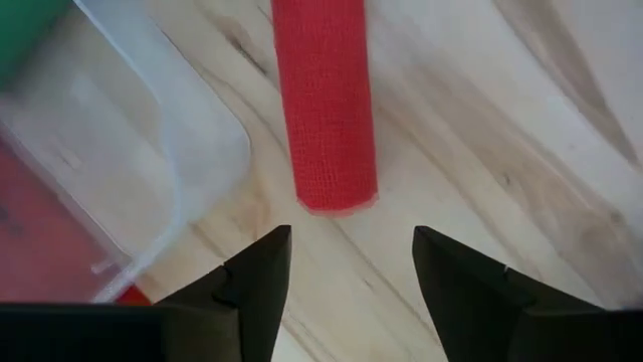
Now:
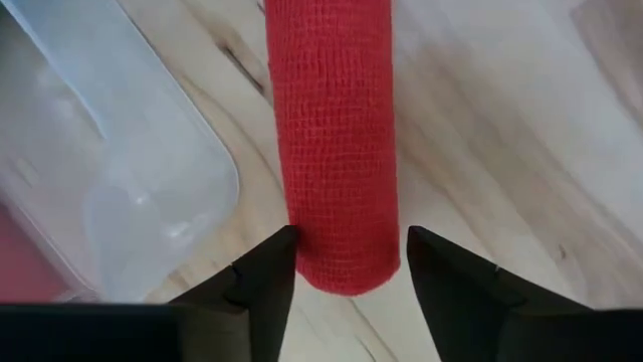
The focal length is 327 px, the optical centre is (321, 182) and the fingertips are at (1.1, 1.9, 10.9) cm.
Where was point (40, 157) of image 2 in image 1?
[83, 145]
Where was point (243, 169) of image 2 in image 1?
[255, 140]
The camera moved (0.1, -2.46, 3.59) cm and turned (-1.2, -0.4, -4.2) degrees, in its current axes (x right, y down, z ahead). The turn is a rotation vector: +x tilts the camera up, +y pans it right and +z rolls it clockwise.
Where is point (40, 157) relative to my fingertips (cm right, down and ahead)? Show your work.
In image 1: (83, 145)
Lens distortion: small
Without the rotation = (83, 145) rotated by (1.2, 0.4, 4.2) degrees = (89, 121)
Disparity in x = 89 - 40 = 49 px
Pixels from centre = 89 - 321 = -232 px
Depth = (focal length * move right - pixels from centre * move ahead) / disparity = (327 * 0.1 - (-232) * 3.59) / 49 = (32.7 - (-832.88)) / 49 = 865.58 / 49 = 17.7 cm
Right of the camera ~ -15.4 cm
Down from the camera ~ -1.4 cm
From the fingertips = (right, down, depth) - fingertips = (-15.4, -1.4, 17.7) - (1.1, 1.9, 10.9) = (-16.5, -3.3, 6.8) cm
Is that point where the fingertips would close? no
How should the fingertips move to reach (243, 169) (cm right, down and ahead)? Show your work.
In image 1: (255, 140)
Lens distortion: small
Without the rotation = (255, 140) rotated by (1.2, 0.4, 4.2) degrees = (261, 128)
Disparity in y = 128 - 169 = -41 px
Pixels from centre = 128 - 182 = -54 px
Depth = (focal length * move down - pixels from centre * move ahead) / disparity = (327 * (-2.46) - (-54) * 3.59) / (-41) = (-804.42 - (-193.86)) / (-41) = -610.56 / (-41) = 14.9 cm
Right of the camera = (x - centre x) * depth / focal length = (243 - 321) * 14.9 / 327 = -3.6 cm
Down from the camera = (y - centre y) * depth / focal length = (169 - 182) * 14.9 / 327 = -0.6 cm
From the fingertips = (right, down, depth) - fingertips = (-3.6, -0.6, 14.9) - (1.1, 1.9, 10.9) = (-4.7, -2.5, 4.0) cm
Is that point where the fingertips would close? no
